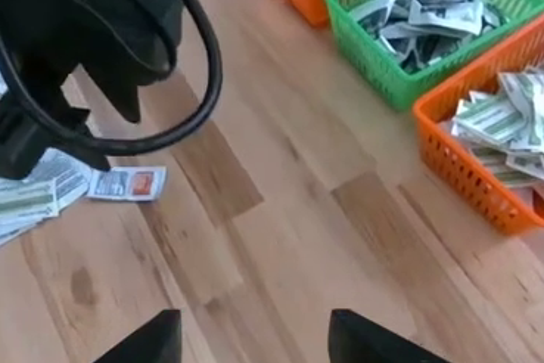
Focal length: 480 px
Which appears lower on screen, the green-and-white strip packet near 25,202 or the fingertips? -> the fingertips
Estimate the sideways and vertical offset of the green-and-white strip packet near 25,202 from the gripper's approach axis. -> left: 167mm, down: 49mm
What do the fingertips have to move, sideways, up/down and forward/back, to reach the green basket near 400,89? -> right: 121mm, up: 41mm, forward: 261mm
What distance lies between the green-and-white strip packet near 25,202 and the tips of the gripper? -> 331mm
